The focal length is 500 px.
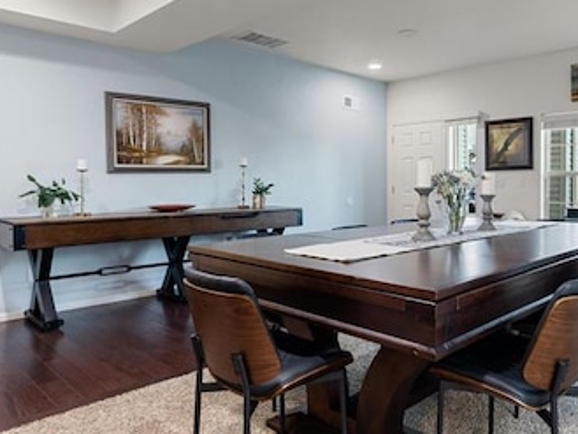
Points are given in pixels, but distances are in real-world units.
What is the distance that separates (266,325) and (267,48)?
461 centimetres

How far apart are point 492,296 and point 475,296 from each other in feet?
0.42

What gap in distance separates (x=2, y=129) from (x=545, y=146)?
5.48 metres

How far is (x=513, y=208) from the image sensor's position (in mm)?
5901

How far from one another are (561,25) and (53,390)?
194 inches

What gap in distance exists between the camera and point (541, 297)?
6.21 ft

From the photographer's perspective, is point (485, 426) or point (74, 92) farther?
point (74, 92)

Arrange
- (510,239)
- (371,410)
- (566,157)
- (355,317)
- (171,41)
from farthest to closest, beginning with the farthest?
(566,157) > (171,41) > (510,239) > (371,410) > (355,317)

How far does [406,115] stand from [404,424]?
543 centimetres

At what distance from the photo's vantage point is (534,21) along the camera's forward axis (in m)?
4.28

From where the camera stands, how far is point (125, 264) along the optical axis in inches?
202

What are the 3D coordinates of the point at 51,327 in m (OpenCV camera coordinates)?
(-1.75, 0.83, 4.20)

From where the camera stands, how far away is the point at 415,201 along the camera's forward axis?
697cm

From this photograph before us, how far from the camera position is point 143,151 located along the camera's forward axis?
5102 mm

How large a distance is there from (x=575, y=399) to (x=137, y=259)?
4083 millimetres

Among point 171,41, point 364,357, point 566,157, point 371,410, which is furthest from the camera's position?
point 566,157

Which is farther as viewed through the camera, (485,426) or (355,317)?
(485,426)

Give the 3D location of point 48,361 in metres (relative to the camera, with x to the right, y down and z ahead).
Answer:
(-1.47, 0.90, 3.50)

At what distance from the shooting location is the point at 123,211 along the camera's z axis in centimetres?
503

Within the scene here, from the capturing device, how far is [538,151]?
5536 mm

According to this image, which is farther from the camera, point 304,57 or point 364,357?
point 304,57

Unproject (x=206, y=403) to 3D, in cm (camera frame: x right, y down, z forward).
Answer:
(-39, 93, 267)

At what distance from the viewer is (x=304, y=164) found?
6.33m
